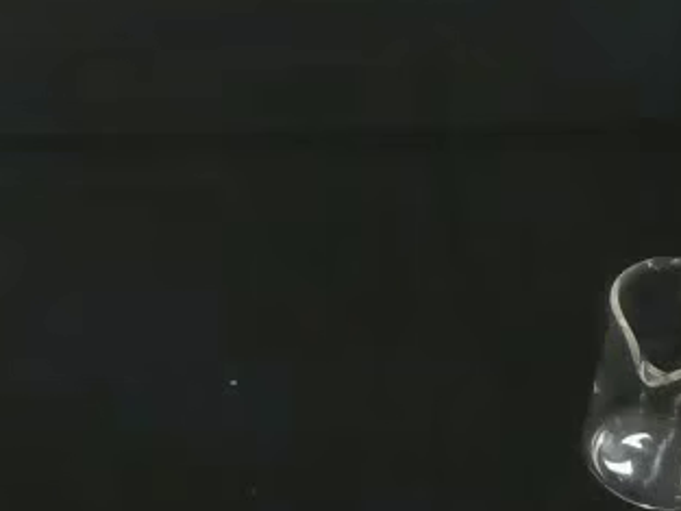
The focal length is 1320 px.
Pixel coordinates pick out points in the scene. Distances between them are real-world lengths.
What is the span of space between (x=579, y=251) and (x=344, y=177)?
13.8 cm

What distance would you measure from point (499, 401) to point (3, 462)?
0.240 m

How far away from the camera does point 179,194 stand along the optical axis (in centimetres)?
75.6

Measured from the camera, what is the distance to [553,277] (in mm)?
727

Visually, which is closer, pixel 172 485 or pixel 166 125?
pixel 172 485

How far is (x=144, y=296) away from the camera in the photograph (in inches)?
27.47

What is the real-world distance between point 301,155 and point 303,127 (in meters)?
0.027

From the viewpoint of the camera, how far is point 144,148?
2.570 ft

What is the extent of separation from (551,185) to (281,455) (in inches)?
9.85

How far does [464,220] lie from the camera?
0.755 m

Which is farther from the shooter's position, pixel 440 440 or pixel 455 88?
pixel 455 88

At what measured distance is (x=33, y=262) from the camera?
71.1 cm

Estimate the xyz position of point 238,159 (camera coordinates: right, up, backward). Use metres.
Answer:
(-0.060, 0.057, -0.780)

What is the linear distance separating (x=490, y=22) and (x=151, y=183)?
10.79 inches

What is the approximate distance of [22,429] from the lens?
63.0 cm

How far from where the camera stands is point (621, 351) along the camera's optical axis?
1.922 ft

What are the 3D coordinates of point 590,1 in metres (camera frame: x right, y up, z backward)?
(0.170, 0.174, -0.919)

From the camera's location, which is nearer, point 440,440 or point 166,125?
point 440,440

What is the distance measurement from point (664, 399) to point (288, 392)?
7.11 inches

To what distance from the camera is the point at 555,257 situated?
73.8 cm

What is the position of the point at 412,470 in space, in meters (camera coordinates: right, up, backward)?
(0.033, -0.100, -0.630)
